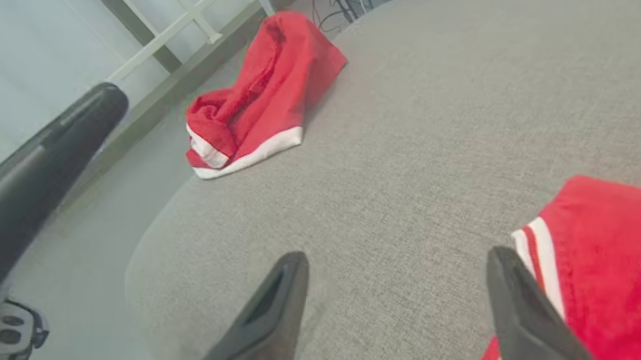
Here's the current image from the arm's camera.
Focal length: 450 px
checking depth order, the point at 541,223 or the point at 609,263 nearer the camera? point at 609,263
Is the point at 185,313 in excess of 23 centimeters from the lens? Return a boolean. true
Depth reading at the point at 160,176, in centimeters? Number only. 215.8
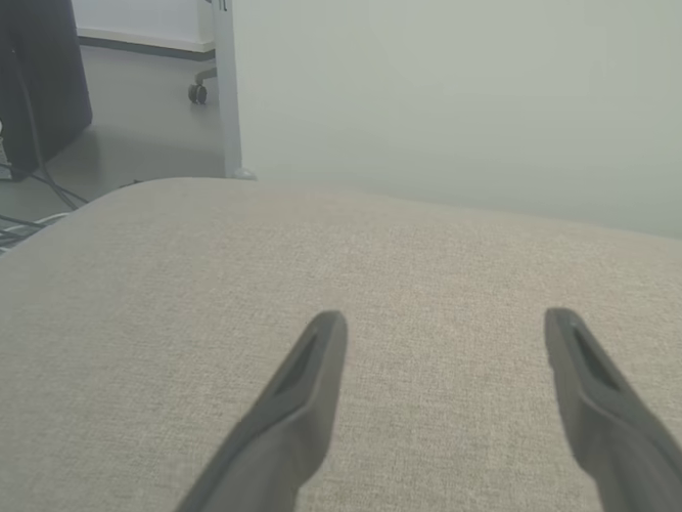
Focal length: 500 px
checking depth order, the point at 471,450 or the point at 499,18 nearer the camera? point at 471,450
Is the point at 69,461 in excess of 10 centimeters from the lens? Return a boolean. true
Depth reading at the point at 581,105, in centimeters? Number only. 68.3
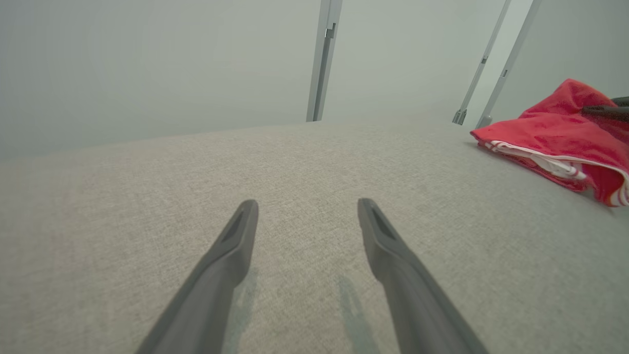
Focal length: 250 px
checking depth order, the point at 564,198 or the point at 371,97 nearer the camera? point at 564,198
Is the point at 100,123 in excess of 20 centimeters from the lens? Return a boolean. true
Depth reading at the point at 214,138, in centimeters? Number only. 26.5
